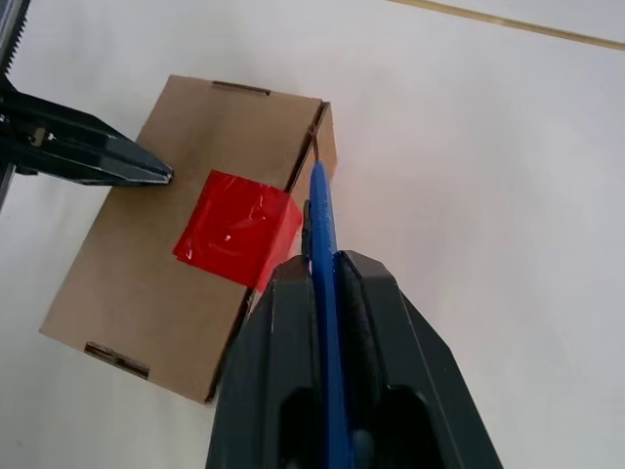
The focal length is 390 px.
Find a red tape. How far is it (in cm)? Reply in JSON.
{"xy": [244, 225], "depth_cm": 15.9}
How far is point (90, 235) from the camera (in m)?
0.172
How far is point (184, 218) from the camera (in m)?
0.166
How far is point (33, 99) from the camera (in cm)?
15.6
